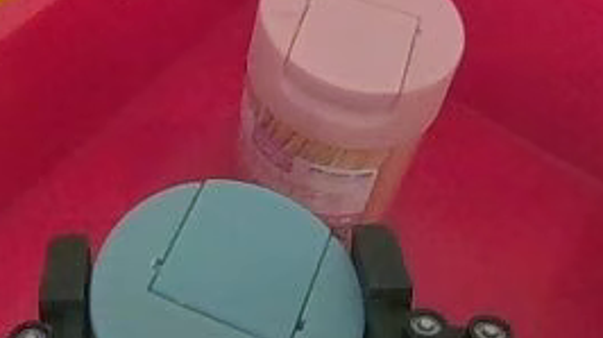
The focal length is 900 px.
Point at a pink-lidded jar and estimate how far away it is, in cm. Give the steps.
Position in the image: (347, 78)
Opposite edges: (252, 34), (432, 124)
Span in pixels = √((432 − 252)² + (124 − 34)²) = 201 px
Real span ≈ 4.8 cm
Distance = focal length × real span ÷ span in pixels = 900 × 4.8 ÷ 201 = 21.5 cm
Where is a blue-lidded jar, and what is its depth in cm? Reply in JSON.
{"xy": [225, 305], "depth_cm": 15.0}
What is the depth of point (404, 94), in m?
0.199
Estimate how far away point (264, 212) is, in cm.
16.1
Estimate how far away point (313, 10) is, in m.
0.213
